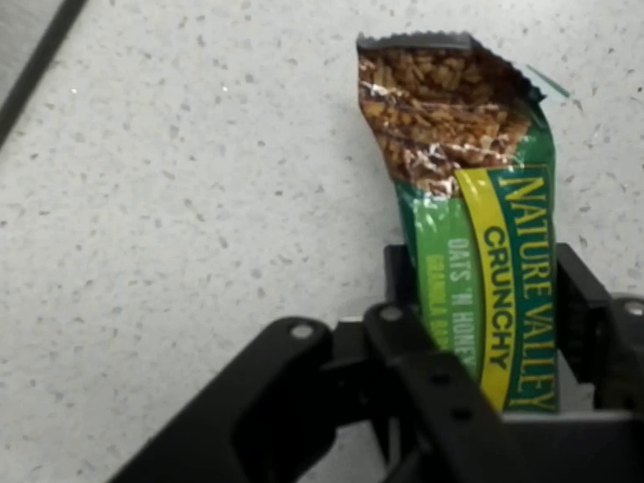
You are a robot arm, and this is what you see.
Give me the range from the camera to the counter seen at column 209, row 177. 19.2 centimeters
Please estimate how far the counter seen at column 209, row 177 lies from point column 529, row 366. 11.1 centimeters
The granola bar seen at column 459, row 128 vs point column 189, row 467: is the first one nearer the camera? no
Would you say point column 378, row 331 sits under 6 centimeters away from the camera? no
